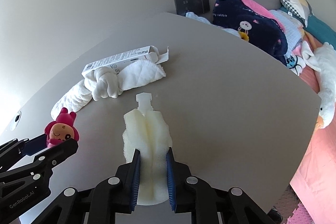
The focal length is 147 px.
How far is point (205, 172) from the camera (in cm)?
14.0
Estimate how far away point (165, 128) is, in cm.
12.6
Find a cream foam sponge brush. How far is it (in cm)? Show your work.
Location: (147, 137)
Edges: (123, 150), (169, 147)
Size in pixels = √((169 - 123)² + (150 - 147)²) = 46 px
Real size ≈ 4.0 cm
Depth = focal length · real size / size in pixels = 147 · 4.0 / 46 = 12.8 cm
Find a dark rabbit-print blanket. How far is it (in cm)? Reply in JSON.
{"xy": [249, 25], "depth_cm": 31.8}
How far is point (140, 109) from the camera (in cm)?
14.8
